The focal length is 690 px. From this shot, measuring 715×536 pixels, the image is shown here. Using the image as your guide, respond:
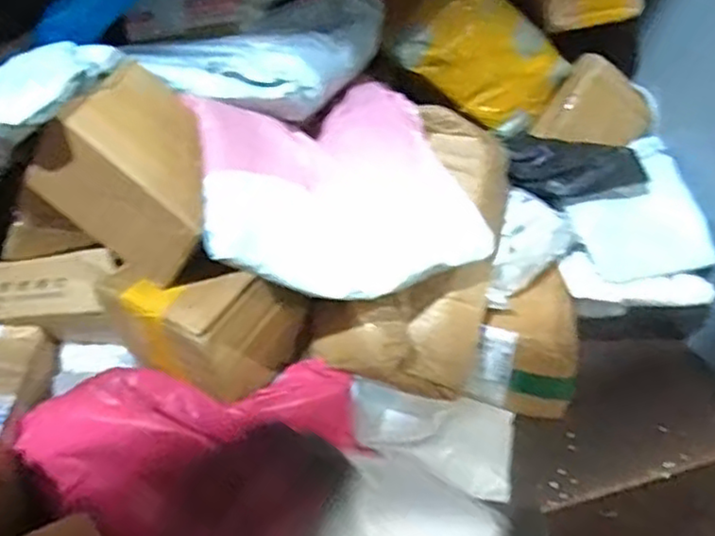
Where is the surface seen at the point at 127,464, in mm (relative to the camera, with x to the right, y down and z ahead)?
(-208, 177, 622)

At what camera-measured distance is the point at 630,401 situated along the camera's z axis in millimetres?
801

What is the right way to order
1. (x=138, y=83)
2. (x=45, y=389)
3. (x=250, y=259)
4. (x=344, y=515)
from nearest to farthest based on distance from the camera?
(x=344, y=515), (x=250, y=259), (x=138, y=83), (x=45, y=389)

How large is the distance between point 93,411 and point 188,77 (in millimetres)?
312

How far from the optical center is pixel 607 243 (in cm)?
77.5

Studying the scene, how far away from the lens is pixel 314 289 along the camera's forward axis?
533mm

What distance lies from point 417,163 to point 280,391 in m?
0.242

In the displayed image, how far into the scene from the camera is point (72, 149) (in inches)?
20.24

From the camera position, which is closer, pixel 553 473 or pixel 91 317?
pixel 91 317

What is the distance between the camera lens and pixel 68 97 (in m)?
0.498

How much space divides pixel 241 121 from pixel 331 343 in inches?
8.30

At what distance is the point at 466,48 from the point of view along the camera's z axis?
718 mm

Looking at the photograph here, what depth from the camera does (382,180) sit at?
0.616 metres

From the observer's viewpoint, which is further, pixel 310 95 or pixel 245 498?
pixel 310 95

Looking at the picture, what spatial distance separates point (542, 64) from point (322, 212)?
0.368m

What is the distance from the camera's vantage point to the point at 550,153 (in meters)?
0.767

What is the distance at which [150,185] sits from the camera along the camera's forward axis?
1.660 feet

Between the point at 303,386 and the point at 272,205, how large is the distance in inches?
7.33

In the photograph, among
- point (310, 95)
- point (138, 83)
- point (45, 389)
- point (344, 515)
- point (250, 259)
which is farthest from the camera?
point (45, 389)

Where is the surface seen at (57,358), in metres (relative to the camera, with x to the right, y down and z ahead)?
(-0.308, 0.093, 0.703)

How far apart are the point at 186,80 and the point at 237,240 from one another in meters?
0.189

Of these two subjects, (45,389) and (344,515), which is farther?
(45,389)

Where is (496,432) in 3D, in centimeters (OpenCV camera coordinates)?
(14.7, 17.4, 73.7)
